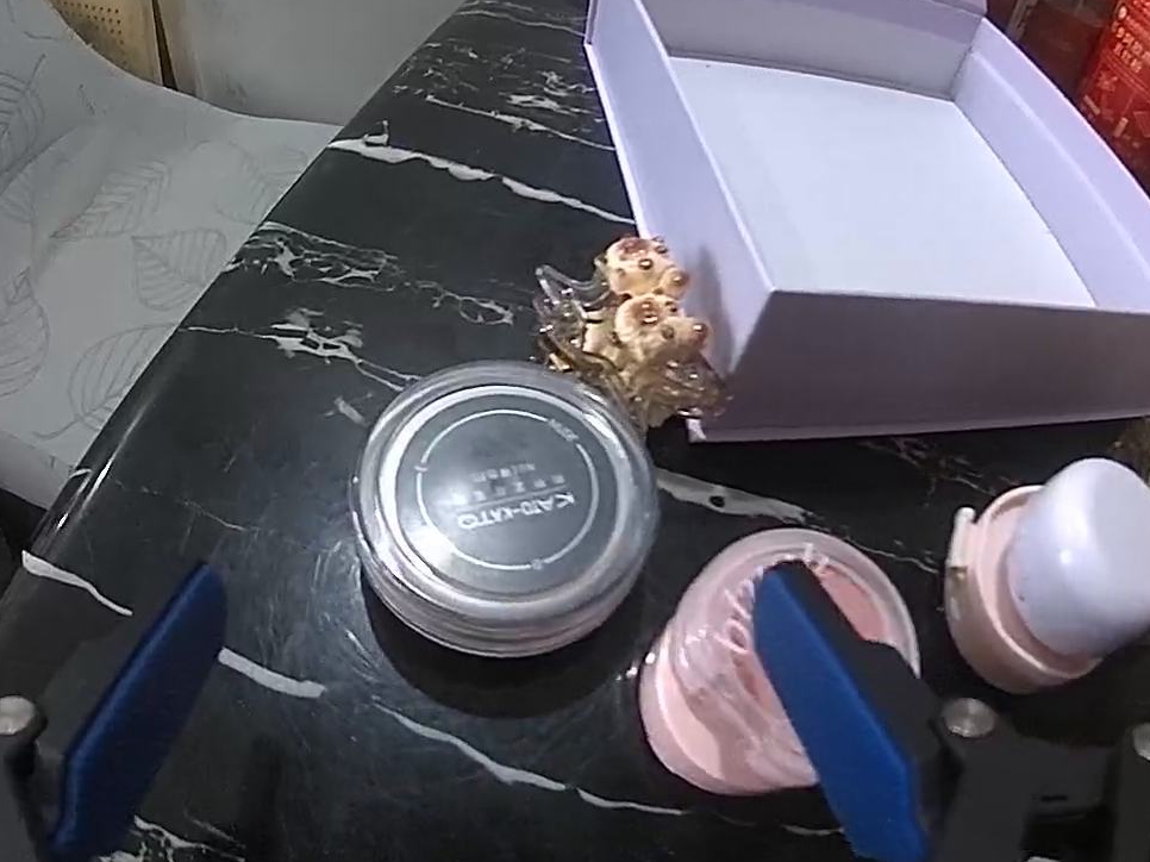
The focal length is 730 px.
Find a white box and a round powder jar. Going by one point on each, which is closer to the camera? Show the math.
White box: pixel (908, 239), depth ≈ 25.5 cm
Round powder jar: pixel (505, 504), depth ≈ 14.8 cm
Comparison: 14.8 < 25.5
Answer: round powder jar
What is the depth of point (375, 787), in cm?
13.6
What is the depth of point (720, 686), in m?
0.124
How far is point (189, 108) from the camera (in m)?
0.743
